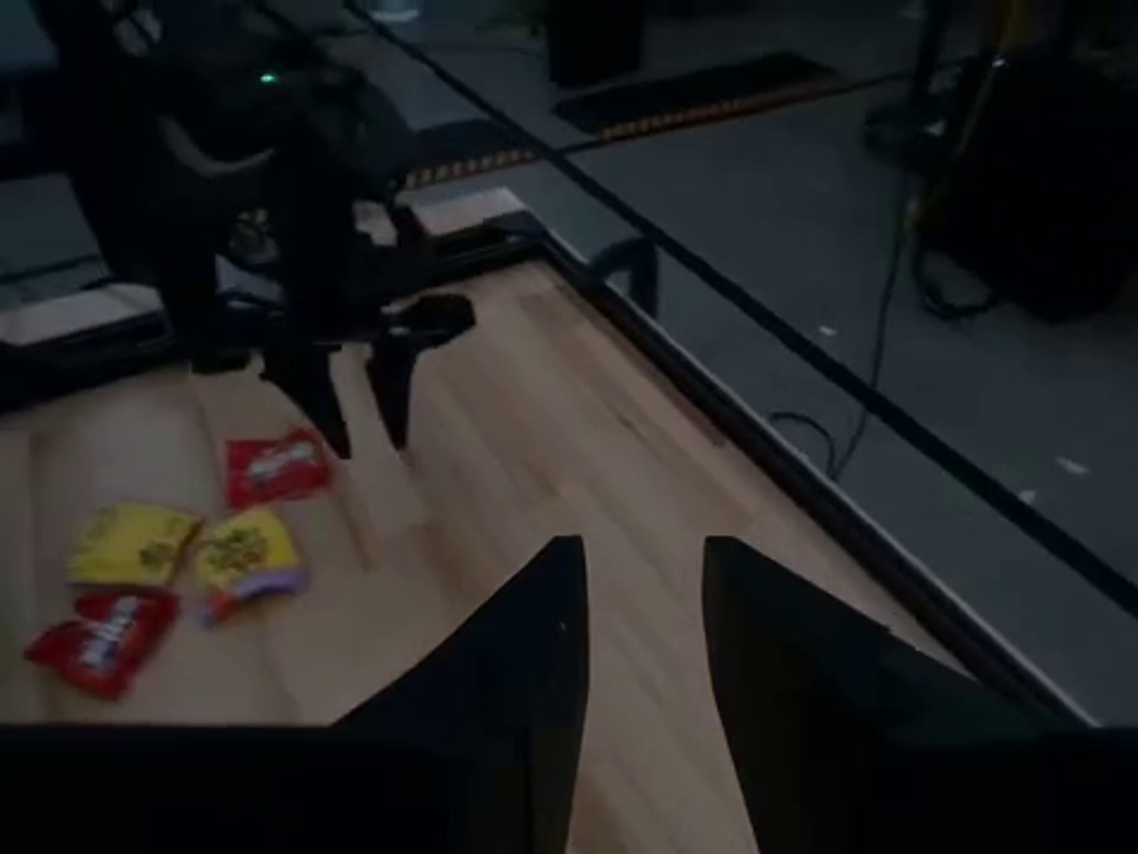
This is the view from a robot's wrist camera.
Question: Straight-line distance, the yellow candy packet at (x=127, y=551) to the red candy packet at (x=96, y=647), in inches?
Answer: 3.2 inches or so.

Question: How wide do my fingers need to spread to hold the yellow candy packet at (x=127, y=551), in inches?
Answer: Somewhere near 3.0 inches.

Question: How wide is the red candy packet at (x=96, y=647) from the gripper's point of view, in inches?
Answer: 2.3 inches, roughly.

